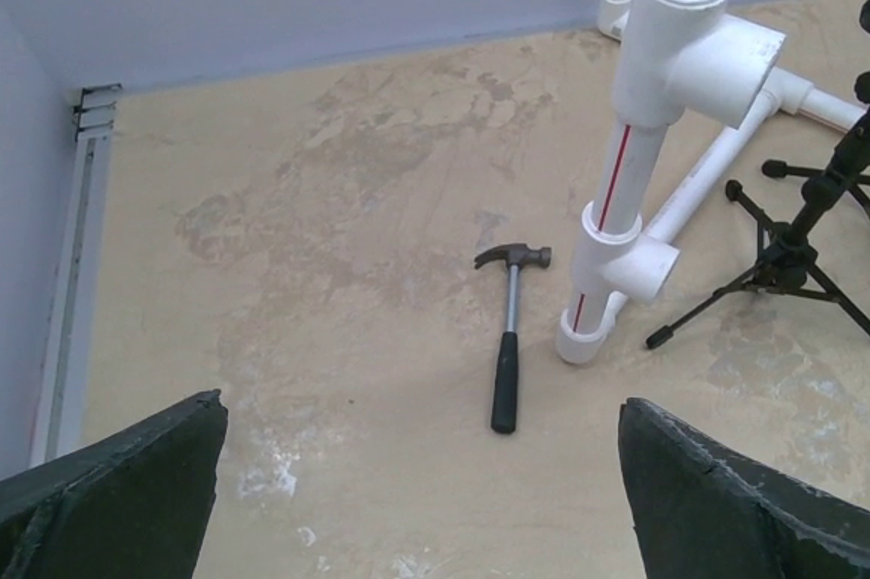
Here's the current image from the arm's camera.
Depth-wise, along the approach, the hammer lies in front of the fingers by 12 inches.
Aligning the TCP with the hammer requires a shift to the right.
